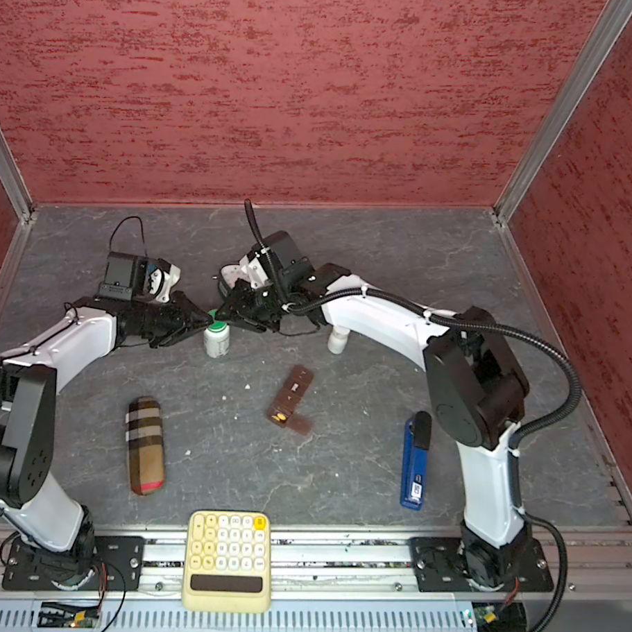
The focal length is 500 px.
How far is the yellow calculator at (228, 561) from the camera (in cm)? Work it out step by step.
Opposite edges: (184, 561), (271, 561)
True size ≈ 12.9 cm
Apparent size = 271 − 184 = 87 px
Depth = focal length × true size / apparent size = 500 × 12.9 / 87 = 74.1 cm
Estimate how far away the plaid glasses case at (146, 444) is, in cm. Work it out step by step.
Opposite edges: (144, 395), (149, 494)
True size ≈ 16.0 cm
Apparent size = √((149 − 144)² + (494 − 395)²) = 99 px
Depth = focal length × true size / apparent size = 500 × 16.0 / 99 = 80.8 cm
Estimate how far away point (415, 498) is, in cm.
79.4
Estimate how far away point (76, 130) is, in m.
1.106
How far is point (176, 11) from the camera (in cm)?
89.2
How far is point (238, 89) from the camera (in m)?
1.011
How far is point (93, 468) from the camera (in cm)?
85.0
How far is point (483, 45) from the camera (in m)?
0.941
